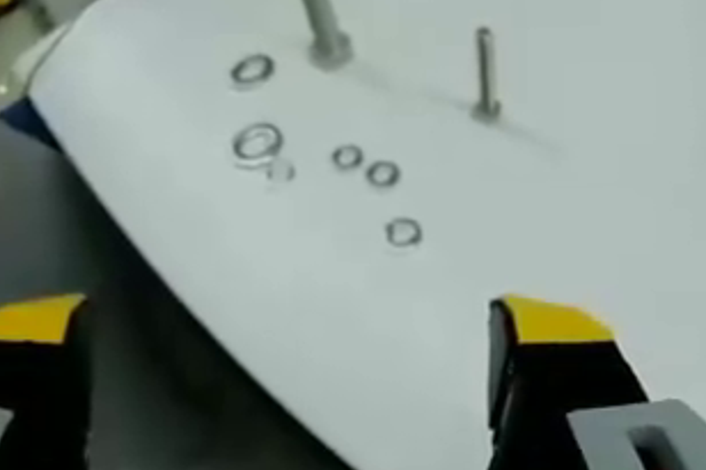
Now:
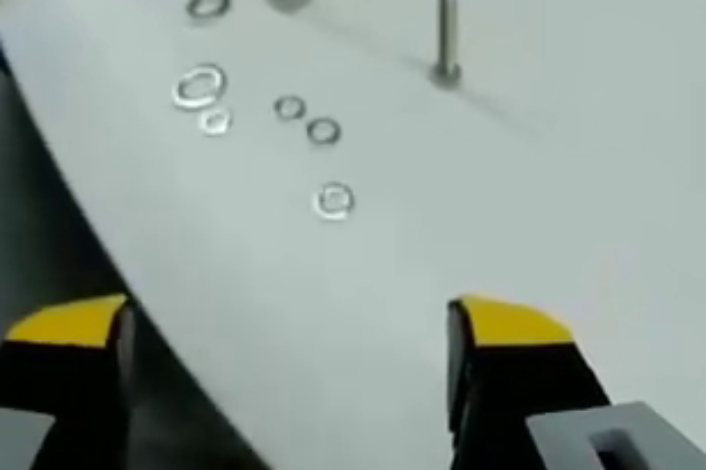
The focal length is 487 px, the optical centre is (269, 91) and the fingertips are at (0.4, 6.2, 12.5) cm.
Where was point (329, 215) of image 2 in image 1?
[398, 248]
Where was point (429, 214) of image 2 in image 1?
[490, 236]
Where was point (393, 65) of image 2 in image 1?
[437, 108]
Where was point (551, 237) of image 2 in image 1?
[598, 243]
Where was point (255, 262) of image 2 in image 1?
[333, 298]
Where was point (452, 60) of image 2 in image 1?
[493, 97]
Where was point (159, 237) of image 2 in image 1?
[235, 285]
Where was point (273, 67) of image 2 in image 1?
[326, 121]
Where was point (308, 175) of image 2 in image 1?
[373, 214]
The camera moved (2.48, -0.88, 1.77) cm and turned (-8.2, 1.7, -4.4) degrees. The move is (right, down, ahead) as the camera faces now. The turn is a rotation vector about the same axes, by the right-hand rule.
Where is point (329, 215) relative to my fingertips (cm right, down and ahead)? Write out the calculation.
Match in image 1: (398, 248)
Lens distortion: too large to triangulate
Depth by eye ≈ 22.2 cm
Right of the camera ≈ 2.8 cm
Down from the camera ≈ 5.8 cm
From the fingertips = (right, down, depth) − fingertips = (2.8, 5.8, 22.2) − (0.4, 6.2, 12.5) = (2.4, -0.4, 9.7) cm
Would closing now pinch that exact spot? no
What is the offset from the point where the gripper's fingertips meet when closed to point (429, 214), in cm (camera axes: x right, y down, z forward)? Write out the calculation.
Match in image 1: (490, 236)
Lens distortion: too large to triangulate
Depth by eye ≈ 20.8 cm
Right of the camera ≈ 7.3 cm
Down from the camera ≈ 5.6 cm
From the fingertips = (right, down, depth) − fingertips = (7.3, 5.6, 20.8) − (0.4, 6.2, 12.5) = (6.9, -0.6, 8.3) cm
Would closing now pinch that exact spot? no
